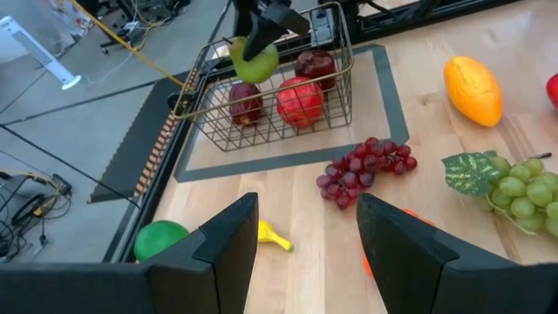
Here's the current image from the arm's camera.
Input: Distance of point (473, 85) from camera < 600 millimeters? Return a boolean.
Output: True
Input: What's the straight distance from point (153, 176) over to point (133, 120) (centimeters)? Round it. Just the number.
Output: 236
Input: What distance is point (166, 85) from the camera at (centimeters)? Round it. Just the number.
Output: 283
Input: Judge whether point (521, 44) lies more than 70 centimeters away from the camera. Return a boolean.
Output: False
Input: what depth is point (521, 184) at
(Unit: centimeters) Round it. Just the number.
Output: 27
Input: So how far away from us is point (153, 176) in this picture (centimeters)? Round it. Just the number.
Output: 53
